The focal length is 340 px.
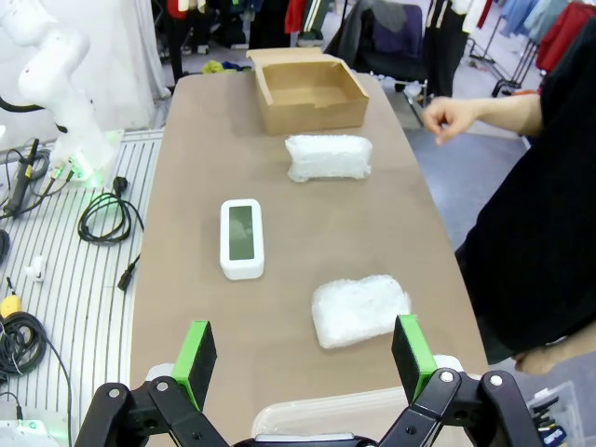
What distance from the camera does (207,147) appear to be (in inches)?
28.97

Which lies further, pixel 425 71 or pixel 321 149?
pixel 425 71

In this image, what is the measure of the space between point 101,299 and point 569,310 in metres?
0.95

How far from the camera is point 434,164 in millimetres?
2112

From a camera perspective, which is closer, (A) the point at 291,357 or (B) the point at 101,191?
(A) the point at 291,357

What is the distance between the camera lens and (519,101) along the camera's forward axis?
553mm

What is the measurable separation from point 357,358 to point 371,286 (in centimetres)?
11.8

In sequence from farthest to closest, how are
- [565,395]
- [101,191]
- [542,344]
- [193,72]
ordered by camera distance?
[193,72] → [565,395] → [101,191] → [542,344]

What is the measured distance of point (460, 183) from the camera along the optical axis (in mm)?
2048

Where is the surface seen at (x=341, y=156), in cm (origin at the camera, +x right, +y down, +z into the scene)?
(8.3, -14.4, 65.1)

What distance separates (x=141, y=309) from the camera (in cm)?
51.8

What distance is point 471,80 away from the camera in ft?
9.59

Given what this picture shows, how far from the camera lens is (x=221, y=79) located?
895 millimetres

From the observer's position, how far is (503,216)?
631mm

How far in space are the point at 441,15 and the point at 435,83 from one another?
0.52m

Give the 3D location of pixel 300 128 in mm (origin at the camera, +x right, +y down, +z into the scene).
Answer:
(4, -241, 774)

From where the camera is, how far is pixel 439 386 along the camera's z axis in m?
0.09

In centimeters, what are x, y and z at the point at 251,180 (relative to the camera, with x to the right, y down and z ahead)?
(-9.6, -10.4, 68.9)

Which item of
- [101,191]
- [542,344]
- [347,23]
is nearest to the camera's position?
[542,344]

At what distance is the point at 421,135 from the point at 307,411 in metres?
2.26

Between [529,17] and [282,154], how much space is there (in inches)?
113.17

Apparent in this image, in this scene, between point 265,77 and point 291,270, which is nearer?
point 291,270

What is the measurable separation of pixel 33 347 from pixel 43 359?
0.04 m
